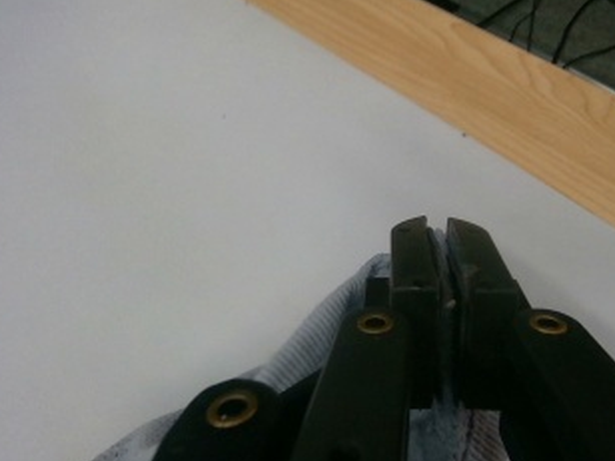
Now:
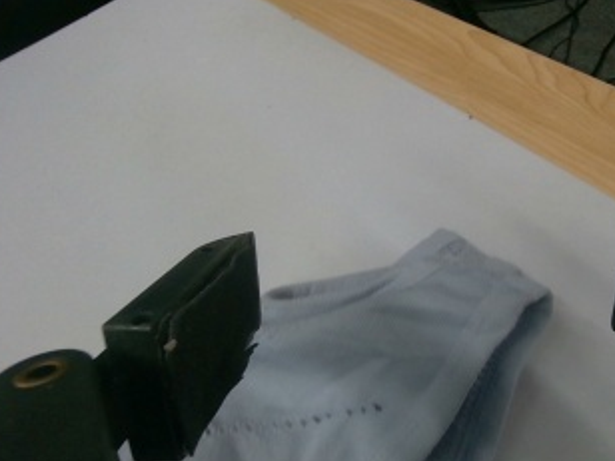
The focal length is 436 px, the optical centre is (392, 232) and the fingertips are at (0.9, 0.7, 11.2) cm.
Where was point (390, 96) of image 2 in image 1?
[367, 105]
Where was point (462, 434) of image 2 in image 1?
out of view
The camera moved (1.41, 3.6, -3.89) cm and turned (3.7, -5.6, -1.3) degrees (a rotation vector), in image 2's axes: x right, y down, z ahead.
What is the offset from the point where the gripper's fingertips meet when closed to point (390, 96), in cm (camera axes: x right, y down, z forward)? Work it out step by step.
In image 1: (367, 105)
Lens distortion: small
Corrected for the turn = (367, 105) rotated by (-3.7, 5.6, 1.3) degrees = (412, 135)
Shift in y = 135 - 96 = 39 px
Pixels from centre = 135 - 232 = -97 px
Depth = (focal length * move down - pixels from centre * move ahead) / shift = (436 * 3.6 - (-97) * (-3.89)) / 39 = (1569.6 - 377.33) / 39 = 1192.27 / 39 = 30.6 cm
Right of the camera = (x - centre x) * depth / focal length = (390 - 392) * 30.6 / 436 = -0.1 cm
Down from the camera = (y - centre y) * depth / focal length = (96 - 232) * 30.6 / 436 = -9.5 cm
From the fingertips = (right, down, depth) - fingertips = (-0.1, -9.5, 30.6) - (0.9, 0.7, 11.2) = (-1.0, -10.2, 19.4) cm
If I closed now, would that point be between the fingertips? no
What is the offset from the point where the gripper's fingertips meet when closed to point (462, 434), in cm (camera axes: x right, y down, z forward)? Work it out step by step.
In image 1: out of view, so can't triangulate
Depth by eye ~ 16.2 cm
Right of the camera = (x - centre x) * depth / focal length = (462 - 392) * 16.2 / 436 = 2.6 cm
Down from the camera = (y - centre y) * depth / focal length = (434 - 232) * 16.2 / 436 = 7.5 cm
From the fingertips = (right, down, depth) - fingertips = (2.6, 7.5, 16.2) - (0.9, 0.7, 11.2) = (1.7, 6.8, 5.0) cm
If I closed now, would that point be between the fingertips? no
